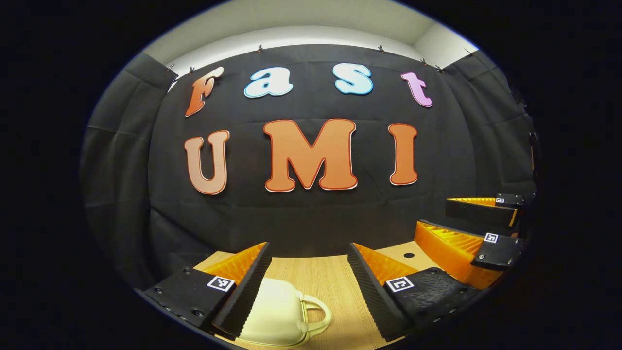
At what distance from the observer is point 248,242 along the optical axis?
666mm

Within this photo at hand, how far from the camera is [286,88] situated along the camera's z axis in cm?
58.9

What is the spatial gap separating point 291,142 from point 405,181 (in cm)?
54.5

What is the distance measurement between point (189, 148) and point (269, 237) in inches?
25.71

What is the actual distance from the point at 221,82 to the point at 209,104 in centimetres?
16.4

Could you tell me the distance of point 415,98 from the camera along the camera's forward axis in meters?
0.589

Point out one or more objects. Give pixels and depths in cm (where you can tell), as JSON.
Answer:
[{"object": "wooden table", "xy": [316, 277], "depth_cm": 53.5}, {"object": "small cream suitcase", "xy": [277, 311]}]

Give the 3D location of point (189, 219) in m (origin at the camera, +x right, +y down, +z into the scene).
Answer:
(-0.670, 0.259, 0.637)

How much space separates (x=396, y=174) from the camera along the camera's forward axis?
2.043ft

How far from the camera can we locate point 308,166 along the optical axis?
24.21 inches

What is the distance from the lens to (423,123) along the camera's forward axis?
605 millimetres

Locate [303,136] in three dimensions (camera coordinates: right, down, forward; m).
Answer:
(-0.031, -0.190, 0.605)

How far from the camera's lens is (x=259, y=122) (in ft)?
1.971

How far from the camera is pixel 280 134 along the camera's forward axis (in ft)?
1.979

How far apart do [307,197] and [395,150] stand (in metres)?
0.458
